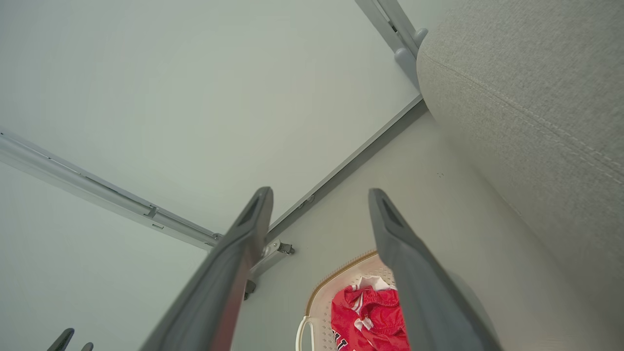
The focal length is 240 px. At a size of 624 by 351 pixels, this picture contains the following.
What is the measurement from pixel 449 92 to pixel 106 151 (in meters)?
0.959

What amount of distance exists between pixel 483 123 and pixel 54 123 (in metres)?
1.064

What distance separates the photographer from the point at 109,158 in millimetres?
777

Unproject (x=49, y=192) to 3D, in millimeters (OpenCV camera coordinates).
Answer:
(-751, 49, 654)

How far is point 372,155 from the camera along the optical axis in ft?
2.893

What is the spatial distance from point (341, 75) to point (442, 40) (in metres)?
0.374

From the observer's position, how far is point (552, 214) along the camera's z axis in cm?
21.0

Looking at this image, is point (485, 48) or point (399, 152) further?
point (399, 152)

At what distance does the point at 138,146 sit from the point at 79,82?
22.6 cm

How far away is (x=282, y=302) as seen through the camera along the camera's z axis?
2.710ft

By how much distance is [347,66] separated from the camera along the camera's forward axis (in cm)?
68.0

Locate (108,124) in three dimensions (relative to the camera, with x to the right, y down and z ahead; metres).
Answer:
(-0.615, -0.155, 0.711)

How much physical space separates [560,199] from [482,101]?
0.415 feet

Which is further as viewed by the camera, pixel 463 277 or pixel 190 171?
pixel 190 171

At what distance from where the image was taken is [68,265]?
614mm

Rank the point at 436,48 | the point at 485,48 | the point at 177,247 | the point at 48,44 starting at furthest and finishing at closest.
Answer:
1. the point at 177,247
2. the point at 48,44
3. the point at 436,48
4. the point at 485,48

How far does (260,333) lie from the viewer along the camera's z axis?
32.58 inches

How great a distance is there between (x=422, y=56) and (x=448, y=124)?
0.126 m

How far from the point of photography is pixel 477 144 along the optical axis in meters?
0.302

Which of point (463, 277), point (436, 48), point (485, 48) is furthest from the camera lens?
point (463, 277)

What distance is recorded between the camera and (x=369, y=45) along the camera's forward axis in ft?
2.143

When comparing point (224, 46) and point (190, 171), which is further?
point (190, 171)

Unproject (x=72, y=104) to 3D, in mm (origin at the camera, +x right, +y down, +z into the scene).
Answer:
(-692, -206, 665)
